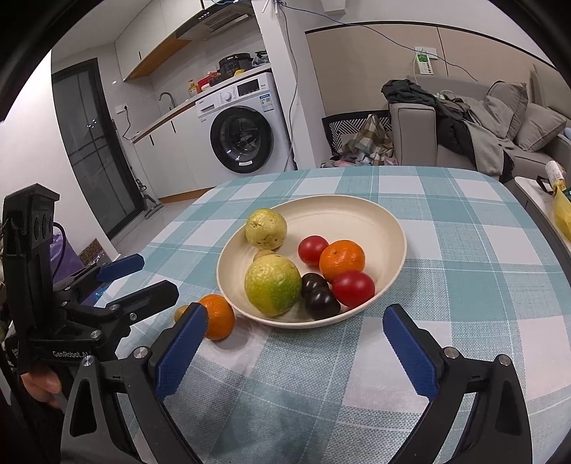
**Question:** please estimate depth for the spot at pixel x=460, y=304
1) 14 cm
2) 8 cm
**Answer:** 1

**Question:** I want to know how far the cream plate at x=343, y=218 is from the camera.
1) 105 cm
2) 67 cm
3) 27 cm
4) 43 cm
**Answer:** 3

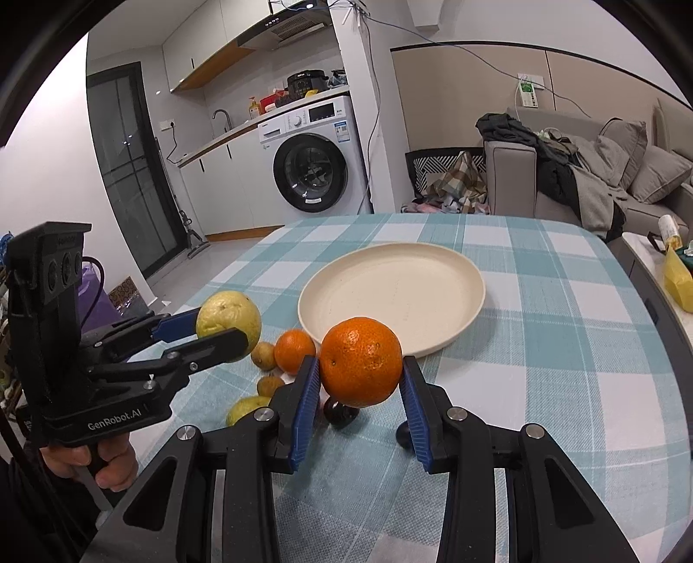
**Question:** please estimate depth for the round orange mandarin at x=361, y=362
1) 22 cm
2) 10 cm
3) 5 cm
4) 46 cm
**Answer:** 2

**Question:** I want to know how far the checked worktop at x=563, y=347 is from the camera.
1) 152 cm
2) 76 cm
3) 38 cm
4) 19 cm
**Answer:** 4

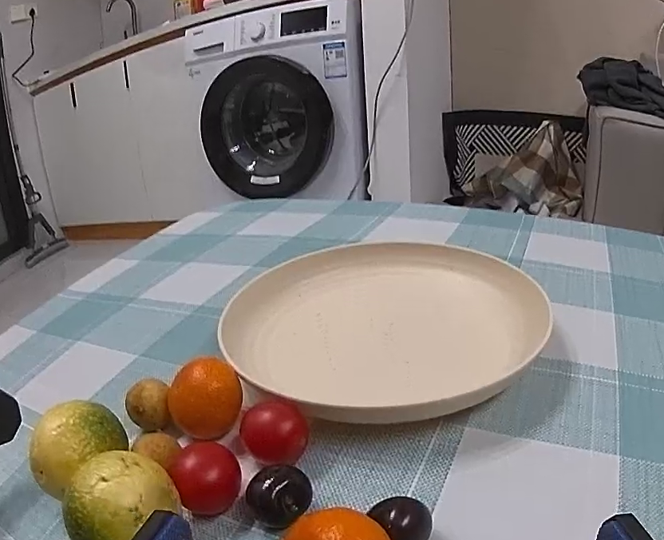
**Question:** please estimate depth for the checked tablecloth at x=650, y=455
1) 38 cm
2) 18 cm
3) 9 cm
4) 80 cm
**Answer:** 2

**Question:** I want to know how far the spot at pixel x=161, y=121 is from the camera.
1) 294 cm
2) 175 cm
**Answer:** 2

